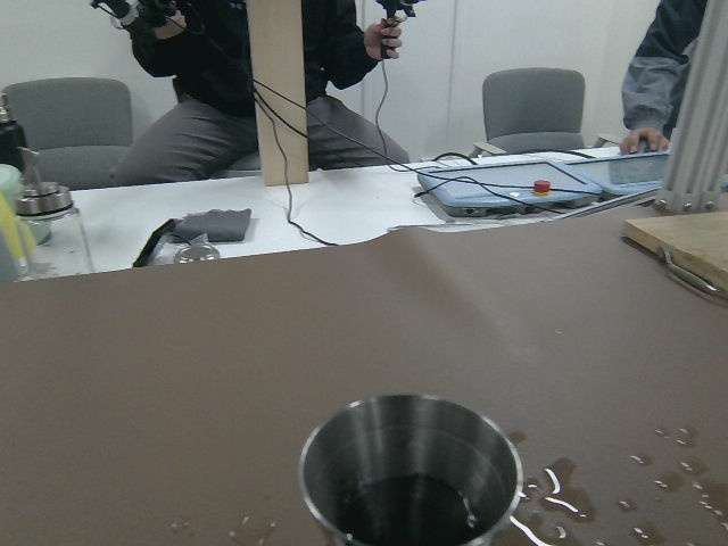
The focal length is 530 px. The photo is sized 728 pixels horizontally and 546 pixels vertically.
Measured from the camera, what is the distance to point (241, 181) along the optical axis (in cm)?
113.5

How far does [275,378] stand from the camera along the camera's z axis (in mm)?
351

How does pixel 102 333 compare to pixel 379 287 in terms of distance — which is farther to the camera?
pixel 379 287

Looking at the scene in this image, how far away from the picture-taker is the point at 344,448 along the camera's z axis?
0.237 meters

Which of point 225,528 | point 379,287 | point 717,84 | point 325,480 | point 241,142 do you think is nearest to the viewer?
point 325,480

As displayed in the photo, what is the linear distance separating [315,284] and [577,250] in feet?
0.875

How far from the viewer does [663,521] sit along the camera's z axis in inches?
9.85

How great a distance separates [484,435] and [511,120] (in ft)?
6.671

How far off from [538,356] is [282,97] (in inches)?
32.96

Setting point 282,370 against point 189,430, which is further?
point 282,370

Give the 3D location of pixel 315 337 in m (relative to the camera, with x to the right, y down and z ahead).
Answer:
(-0.037, 0.046, 0.396)

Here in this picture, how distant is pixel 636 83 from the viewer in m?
1.426

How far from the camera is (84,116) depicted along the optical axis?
1.946 meters

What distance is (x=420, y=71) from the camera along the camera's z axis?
7.809ft

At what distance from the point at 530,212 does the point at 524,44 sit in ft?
6.081

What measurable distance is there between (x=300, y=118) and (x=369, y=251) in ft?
2.055

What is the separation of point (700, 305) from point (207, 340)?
394 millimetres

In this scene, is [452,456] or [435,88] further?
[435,88]

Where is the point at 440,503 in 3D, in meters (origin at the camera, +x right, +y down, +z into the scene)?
(0.034, 0.101, 0.236)

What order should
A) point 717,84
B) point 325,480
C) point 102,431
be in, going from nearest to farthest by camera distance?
point 325,480
point 102,431
point 717,84

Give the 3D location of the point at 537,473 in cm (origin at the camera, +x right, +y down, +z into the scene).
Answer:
(9.1, 10.4, 27.7)

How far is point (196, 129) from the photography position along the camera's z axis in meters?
1.281

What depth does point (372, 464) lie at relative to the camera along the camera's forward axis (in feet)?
0.795
